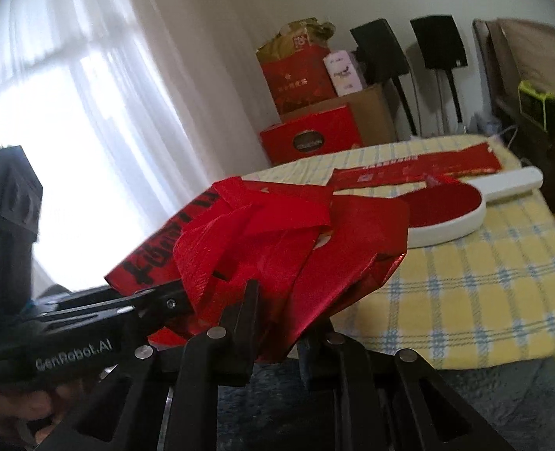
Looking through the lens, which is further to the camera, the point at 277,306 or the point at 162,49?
the point at 162,49

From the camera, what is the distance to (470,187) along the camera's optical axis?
6.44 inches

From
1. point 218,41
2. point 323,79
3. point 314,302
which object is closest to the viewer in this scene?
point 314,302

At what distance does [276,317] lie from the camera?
0.324 ft

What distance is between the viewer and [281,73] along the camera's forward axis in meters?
0.746

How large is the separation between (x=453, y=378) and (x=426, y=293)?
0.065 meters

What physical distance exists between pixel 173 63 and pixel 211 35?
191 millimetres

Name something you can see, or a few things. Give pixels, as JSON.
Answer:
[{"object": "white hand mirror", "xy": [456, 229]}]

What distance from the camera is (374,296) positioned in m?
0.160

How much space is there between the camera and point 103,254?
0.523 m

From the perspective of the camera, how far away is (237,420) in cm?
14.1

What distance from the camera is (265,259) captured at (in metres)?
0.125

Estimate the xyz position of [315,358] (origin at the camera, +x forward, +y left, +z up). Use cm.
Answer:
(7.0, -1.3, -4.4)

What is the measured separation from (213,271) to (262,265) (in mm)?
25

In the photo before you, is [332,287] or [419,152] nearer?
[332,287]

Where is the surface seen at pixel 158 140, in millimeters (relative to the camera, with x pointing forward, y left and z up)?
(555, 318, 226)

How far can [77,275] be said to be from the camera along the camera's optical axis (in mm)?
461

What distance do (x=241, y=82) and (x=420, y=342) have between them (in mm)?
858
